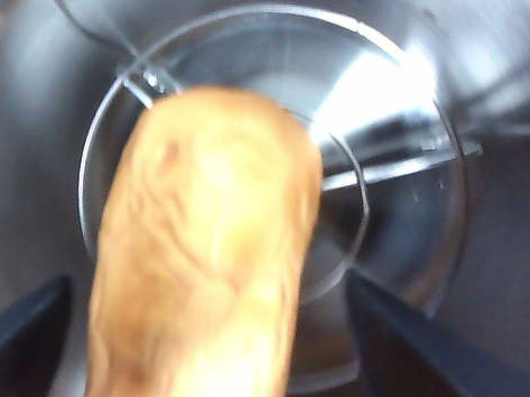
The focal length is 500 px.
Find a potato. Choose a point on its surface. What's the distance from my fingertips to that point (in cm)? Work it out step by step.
Where the fingertips would meet: pixel (211, 290), depth ≈ 12.3 cm
Potato: pixel (212, 210), depth ≈ 9.6 cm
Ahead = object depth − fingertip depth = 9.6 − 12.3 = -2.7 cm
Right of the fingertips ≈ 0.0 cm
Down from the fingertips ≈ -2.2 cm
Distance = √(ahead² + right² + down²) = √((-2.7)² + 0.0² + (-2.2)²) = 3.5 cm
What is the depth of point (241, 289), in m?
0.096
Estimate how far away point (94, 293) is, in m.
0.104
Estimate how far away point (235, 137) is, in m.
0.100
